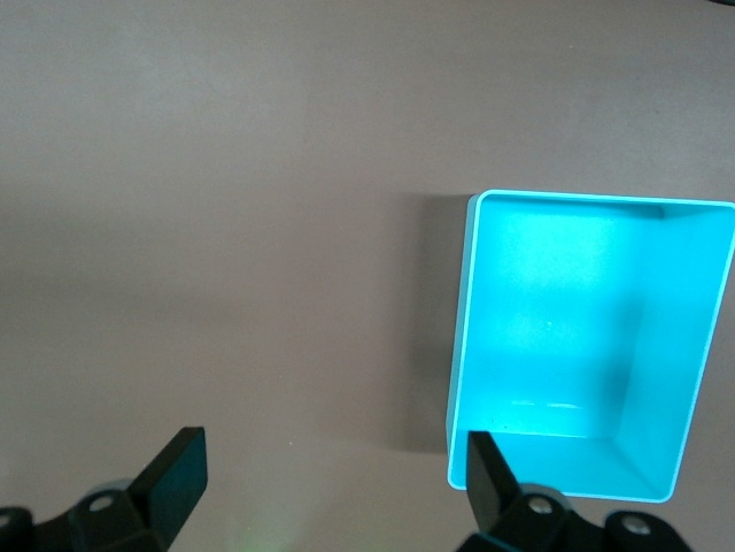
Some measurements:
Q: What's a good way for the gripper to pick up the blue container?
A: Gently pinch one side wall near the rim
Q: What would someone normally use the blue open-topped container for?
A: It's normally used for holding or sorting small items.
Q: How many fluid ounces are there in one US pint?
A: 16 fluid ounces
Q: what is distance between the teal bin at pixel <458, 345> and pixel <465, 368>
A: Somewhere around 9.6 cm.
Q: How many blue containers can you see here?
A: Just one
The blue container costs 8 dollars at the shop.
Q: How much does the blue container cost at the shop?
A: The blue container costs 8 dollars.
